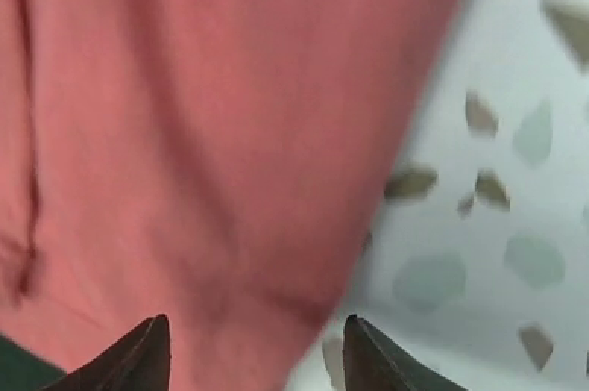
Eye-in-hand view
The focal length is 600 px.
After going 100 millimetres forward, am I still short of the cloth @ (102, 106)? nope
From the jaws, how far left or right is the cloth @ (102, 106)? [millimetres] left by 43 millimetres
